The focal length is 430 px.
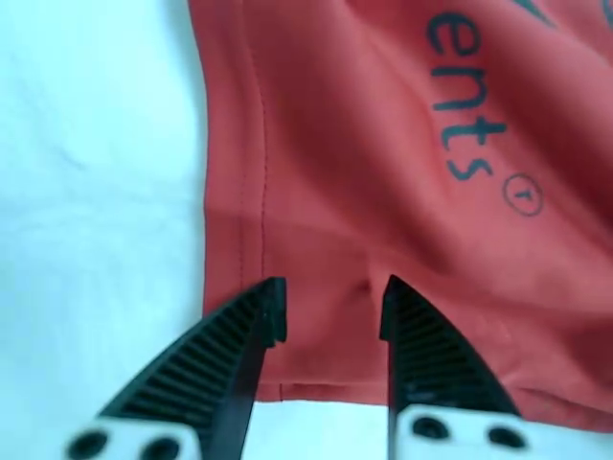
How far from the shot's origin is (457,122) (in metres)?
0.130

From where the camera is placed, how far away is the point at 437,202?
129mm

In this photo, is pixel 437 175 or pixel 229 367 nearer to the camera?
pixel 229 367

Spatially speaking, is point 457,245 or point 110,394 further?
point 110,394

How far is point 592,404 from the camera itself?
0.485 feet

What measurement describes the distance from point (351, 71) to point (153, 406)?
3.73 inches

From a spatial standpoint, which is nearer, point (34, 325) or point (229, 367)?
point (229, 367)

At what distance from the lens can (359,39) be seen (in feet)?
0.388

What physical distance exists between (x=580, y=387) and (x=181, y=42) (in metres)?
0.170

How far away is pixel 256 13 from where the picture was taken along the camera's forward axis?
0.382 feet

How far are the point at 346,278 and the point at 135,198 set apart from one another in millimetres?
71

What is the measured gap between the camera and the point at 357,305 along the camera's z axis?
0.137 m

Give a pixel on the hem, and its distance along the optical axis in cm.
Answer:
(288,388), 14.3 cm

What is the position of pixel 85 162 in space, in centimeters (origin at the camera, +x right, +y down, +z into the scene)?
(-6.9, -2.1, 13.6)

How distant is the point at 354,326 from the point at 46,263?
0.104m

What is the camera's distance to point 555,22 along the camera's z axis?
12.2 centimetres

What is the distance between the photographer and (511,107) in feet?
0.419

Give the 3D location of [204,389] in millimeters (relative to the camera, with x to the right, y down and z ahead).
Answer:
(-21, 33, 90)
